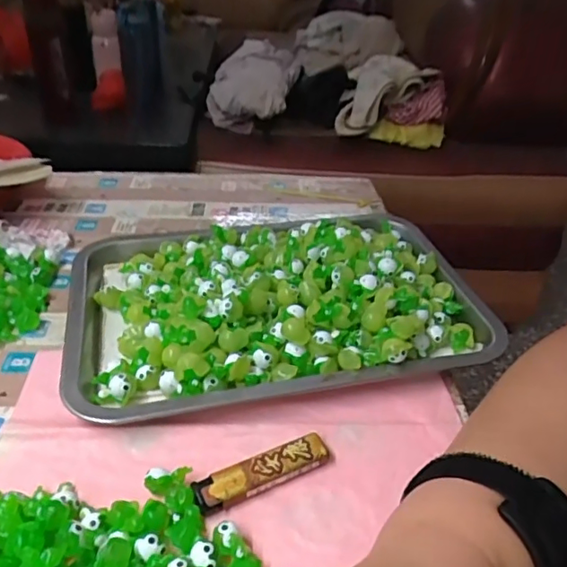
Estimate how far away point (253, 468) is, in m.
0.307
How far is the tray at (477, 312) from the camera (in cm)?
42.3
